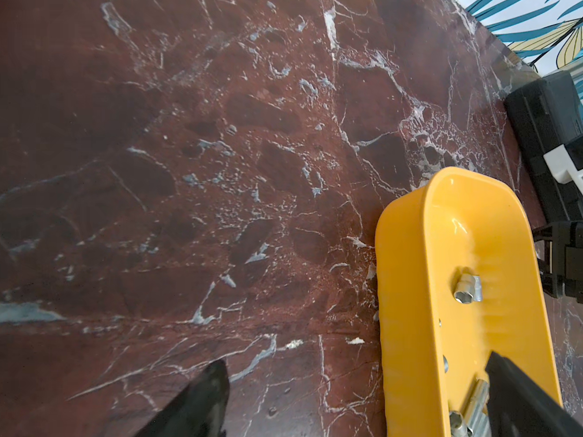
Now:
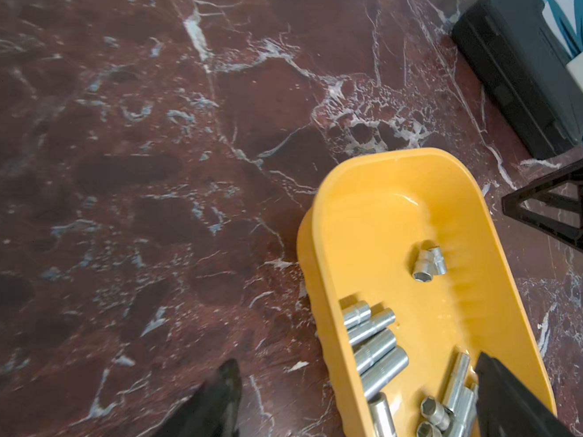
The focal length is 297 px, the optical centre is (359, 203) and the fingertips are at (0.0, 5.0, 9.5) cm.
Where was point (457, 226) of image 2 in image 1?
[499, 260]
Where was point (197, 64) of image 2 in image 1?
[327, 50]
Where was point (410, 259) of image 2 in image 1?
[453, 279]
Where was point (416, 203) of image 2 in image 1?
[466, 231]
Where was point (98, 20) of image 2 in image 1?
out of view
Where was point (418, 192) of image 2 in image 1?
[470, 222]
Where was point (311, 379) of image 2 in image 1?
[364, 358]
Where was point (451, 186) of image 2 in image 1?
[504, 222]
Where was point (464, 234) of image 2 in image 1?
[504, 268]
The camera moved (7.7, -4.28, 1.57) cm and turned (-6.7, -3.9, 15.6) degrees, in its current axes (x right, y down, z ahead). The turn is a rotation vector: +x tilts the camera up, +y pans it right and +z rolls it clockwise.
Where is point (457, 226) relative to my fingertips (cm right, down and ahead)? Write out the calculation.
Same point in image 1: (499, 260)
Lens distortion: small
Corrected for the turn = (499, 260) rotated by (6.7, 3.9, -15.6) degrees = (529, 183)
Parallax in x = 529 − 457 = 72 px
Pixels from centre = 529 − 359 = 170 px
Depth = (focal length × move right − pixels from centre × move ahead) ÷ parallax = (297 × 7.7 − 170 × 1.57) ÷ 72 = (2286.9 − 266.9) ÷ 72 = 2020 ÷ 72 = 28.1 cm
Right of the camera = (x − centre x) × depth ÷ focal length = (457 − 359) × 28.1 ÷ 297 = 9.3 cm
Down from the camera = (y − centre y) × depth ÷ focal length = (226 − 203) × 28.1 ÷ 297 = 2.2 cm
From the fingertips = (right, down, depth) − fingertips = (9.3, 2.2, 28.1) − (0.0, 5.0, 9.5) = (9.3, -2.8, 18.6) cm
Would closing now pinch that exact spot? no
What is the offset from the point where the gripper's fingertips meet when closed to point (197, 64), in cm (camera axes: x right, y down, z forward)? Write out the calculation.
Same point in image 1: (327, 50)
Lens distortion: small
Corrected for the turn = (327, 50) rotated by (6.7, 3.9, -15.6) degrees = (299, 18)
Parallax in x = 299 − 197 = 102 px
Pixels from centre = 299 − 359 = -60 px
Depth = (focal length × move right − pixels from centre × move ahead) ÷ parallax = (297 × 7.7 − (-60) × 1.57) ÷ 102 = (2286.9 − (-94.2)) ÷ 102 = 2381.1 ÷ 102 = 23.3 cm
Right of the camera ≈ -12.8 cm
Down from the camera ≈ -10.2 cm
From the fingertips = (right, down, depth) − fingertips = (-12.8, -10.2, 23.3) − (0.0, 5.0, 9.5) = (-12.8, -15.2, 13.8) cm
Would closing now pinch that exact spot? no
